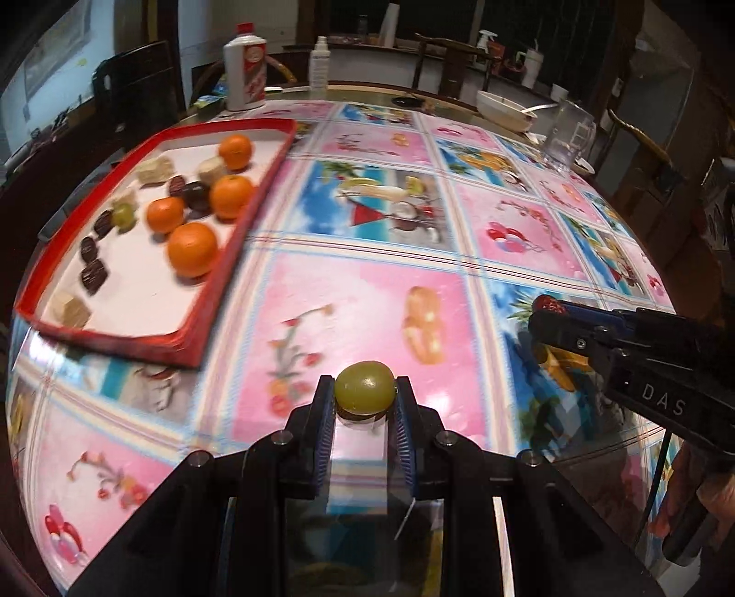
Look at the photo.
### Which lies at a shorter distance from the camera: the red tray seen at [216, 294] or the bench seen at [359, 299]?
red tray

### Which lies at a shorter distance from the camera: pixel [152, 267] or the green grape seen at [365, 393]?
green grape seen at [365, 393]

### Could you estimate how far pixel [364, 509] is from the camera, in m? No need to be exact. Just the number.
0.10

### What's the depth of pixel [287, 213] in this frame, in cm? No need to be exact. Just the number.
21

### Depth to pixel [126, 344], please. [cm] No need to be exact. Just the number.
10

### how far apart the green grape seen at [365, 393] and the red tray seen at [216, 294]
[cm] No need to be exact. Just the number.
9

